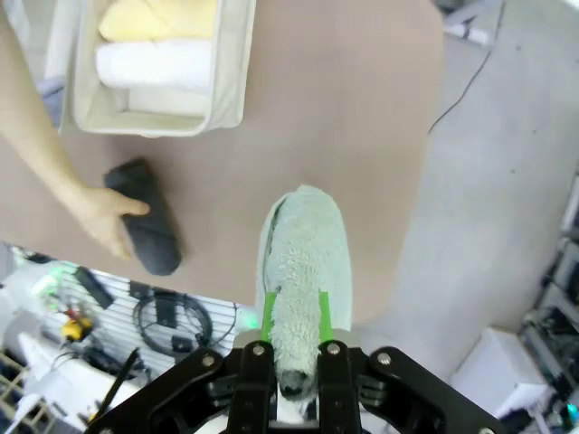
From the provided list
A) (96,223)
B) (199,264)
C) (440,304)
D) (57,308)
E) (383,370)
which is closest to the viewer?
(383,370)

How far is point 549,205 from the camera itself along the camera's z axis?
1362mm

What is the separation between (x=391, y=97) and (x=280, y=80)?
17.3 cm

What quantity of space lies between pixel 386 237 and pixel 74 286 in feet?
2.98

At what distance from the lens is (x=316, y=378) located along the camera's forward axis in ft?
0.32

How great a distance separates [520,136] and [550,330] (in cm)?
108.4

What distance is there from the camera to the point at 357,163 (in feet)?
1.67

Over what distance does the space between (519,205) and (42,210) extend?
190.5 centimetres

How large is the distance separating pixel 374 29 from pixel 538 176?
1439mm

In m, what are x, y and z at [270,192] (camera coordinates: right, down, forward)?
(-0.033, -0.054, 0.541)

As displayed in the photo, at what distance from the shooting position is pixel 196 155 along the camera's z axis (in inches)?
20.86

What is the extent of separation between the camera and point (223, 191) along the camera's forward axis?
1.799 ft

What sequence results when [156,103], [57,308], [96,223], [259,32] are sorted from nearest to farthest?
[96,223], [259,32], [156,103], [57,308]

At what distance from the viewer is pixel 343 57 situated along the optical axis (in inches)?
17.79

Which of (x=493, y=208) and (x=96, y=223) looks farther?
(x=493, y=208)

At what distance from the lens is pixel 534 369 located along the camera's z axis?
1.30m

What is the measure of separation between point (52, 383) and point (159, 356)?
625 mm

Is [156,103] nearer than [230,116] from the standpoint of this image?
No

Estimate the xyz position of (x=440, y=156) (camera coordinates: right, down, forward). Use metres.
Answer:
(0.676, -0.306, 1.361)

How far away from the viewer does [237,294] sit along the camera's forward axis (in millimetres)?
622

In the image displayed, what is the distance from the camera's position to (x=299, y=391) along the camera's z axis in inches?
3.96

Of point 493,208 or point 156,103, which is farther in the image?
point 493,208

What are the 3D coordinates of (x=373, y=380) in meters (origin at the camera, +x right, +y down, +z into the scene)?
(0.027, 0.050, 0.095)
